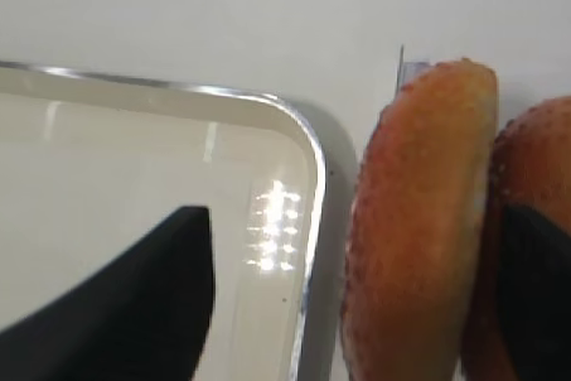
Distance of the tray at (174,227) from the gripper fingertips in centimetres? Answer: 3.6 centimetres.
